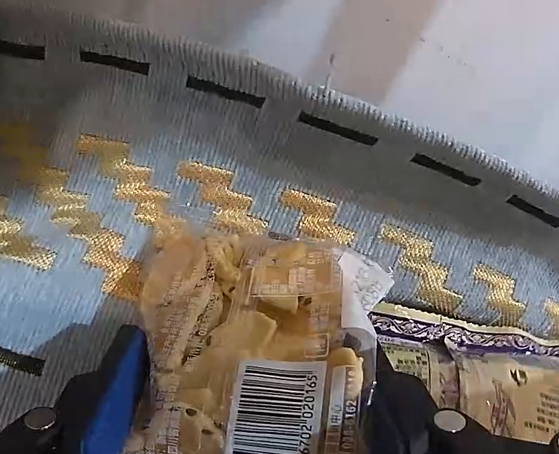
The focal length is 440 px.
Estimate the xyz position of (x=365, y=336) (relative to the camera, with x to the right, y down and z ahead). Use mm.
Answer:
(19, 24, 92)

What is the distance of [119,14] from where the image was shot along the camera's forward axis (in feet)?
0.524

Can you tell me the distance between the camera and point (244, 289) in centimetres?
10.9

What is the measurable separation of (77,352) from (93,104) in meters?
0.083

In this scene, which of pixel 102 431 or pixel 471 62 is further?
pixel 471 62

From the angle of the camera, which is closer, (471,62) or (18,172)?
(18,172)

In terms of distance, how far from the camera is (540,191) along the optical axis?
0.133m

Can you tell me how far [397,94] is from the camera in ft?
0.636

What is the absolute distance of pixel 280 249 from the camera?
0.116 meters

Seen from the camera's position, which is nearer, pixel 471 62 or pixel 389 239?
pixel 389 239

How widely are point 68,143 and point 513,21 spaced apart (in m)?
0.195

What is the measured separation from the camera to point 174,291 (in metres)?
0.115

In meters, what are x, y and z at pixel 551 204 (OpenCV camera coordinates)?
(0.098, -0.008, 0.135)

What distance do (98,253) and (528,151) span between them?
221mm

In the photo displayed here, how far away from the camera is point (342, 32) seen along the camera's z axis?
17.2cm

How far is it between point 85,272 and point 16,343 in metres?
0.034

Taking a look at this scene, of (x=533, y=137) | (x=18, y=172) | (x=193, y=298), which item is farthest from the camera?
(x=533, y=137)

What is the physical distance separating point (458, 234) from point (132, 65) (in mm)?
127

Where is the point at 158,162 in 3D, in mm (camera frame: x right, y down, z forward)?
(-43, -23, 150)

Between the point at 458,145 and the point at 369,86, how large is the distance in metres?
0.073

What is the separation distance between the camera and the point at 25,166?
5.48 inches

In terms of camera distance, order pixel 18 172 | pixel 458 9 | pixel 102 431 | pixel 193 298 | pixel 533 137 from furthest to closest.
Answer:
pixel 533 137
pixel 458 9
pixel 18 172
pixel 193 298
pixel 102 431

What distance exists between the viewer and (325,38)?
0.174 m
